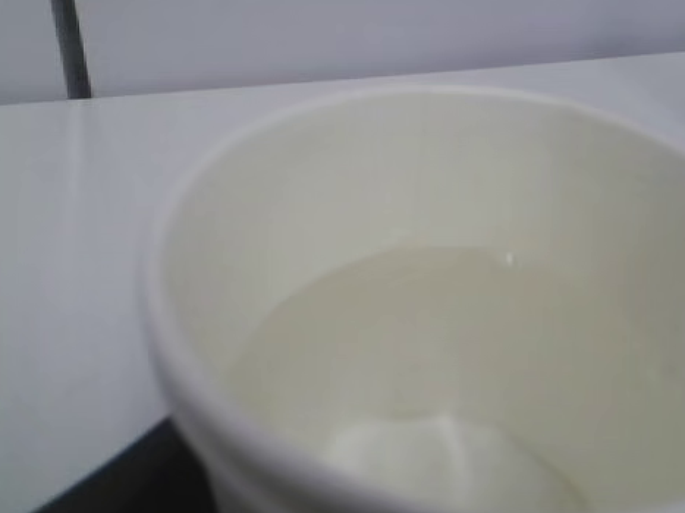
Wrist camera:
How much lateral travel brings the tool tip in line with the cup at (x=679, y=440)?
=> Right: 3.5 centimeters.
